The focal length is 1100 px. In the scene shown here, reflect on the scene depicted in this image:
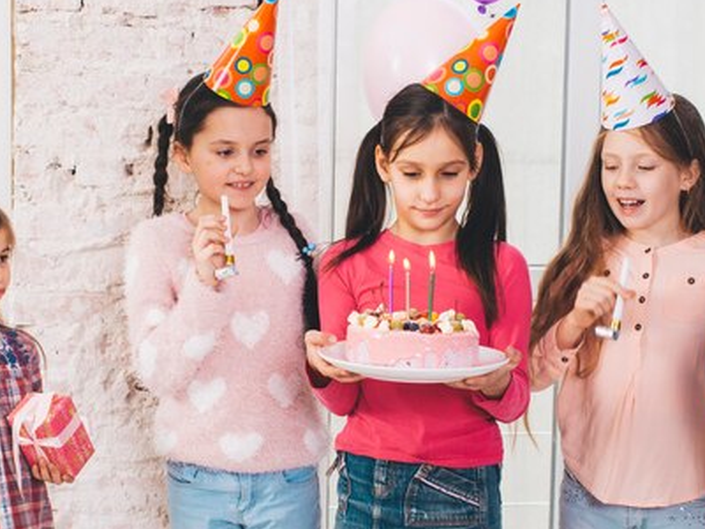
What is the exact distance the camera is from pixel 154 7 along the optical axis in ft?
6.82

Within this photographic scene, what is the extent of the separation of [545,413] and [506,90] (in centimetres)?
69

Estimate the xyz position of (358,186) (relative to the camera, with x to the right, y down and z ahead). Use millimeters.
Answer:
(10, -133, 1865)

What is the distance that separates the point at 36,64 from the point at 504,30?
0.89 meters

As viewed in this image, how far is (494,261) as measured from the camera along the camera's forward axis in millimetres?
1760

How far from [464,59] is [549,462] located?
3.37ft

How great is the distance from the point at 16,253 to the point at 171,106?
45 cm

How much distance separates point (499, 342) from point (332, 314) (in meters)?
0.27

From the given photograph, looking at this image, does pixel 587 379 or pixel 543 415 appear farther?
pixel 543 415

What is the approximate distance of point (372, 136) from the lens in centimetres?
184

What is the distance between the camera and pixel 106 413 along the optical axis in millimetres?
2113

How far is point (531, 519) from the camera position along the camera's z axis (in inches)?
92.3

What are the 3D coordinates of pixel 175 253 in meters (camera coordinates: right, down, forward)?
(-0.30, -0.02, 1.85)

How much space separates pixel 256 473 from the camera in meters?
1.81

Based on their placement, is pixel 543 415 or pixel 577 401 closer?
pixel 577 401

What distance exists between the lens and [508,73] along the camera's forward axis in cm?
230

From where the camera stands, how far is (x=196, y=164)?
71.8 inches

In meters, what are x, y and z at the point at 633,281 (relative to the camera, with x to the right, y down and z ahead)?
(0.47, 0.03, 1.85)

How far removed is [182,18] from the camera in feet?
6.85

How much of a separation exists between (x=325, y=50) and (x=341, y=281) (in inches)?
22.1

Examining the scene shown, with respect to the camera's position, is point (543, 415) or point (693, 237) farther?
point (543, 415)
